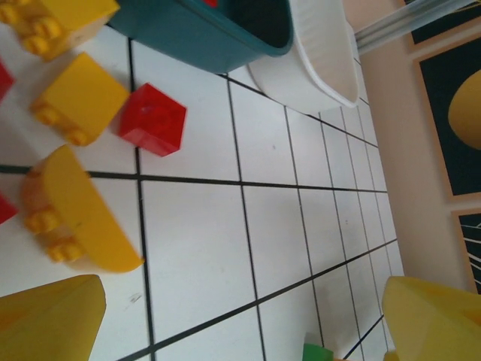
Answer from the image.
**Question:** Depth relative to the camera, the red lego near (x=152, y=122) vs the curved yellow brick near (x=57, y=186): closer or farther?
**Answer:** farther

**Question:** Are the robot's fingers to the right of the curved yellow brick near (x=57, y=186)? Write 1 for yes and 0 for no.
**Answer:** 1

**Question:** In the frame, is the red lego near (x=152, y=122) to the right or to the left of the curved yellow brick near (x=57, y=186)?
**Answer:** right

